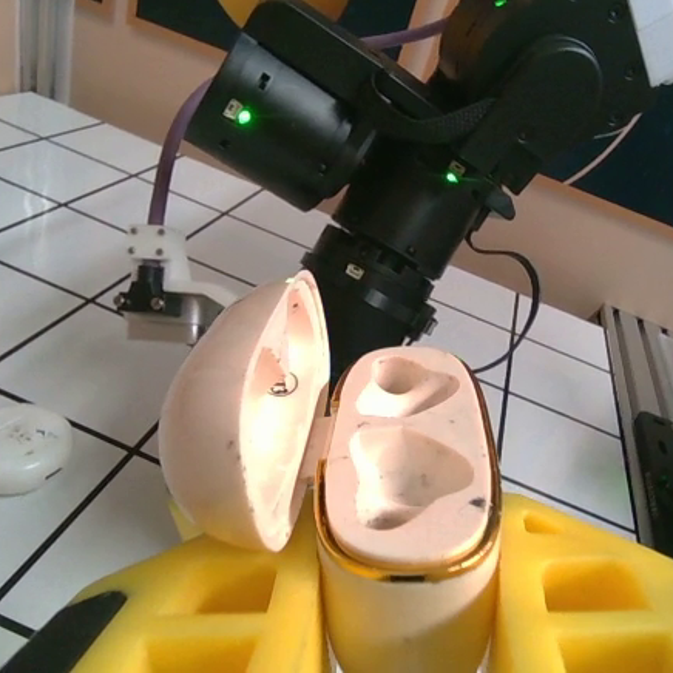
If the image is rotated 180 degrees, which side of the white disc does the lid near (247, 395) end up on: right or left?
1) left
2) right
1
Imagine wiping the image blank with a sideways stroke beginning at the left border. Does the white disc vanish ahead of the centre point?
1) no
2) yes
2
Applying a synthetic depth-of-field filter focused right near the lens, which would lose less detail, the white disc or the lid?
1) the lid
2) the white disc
1
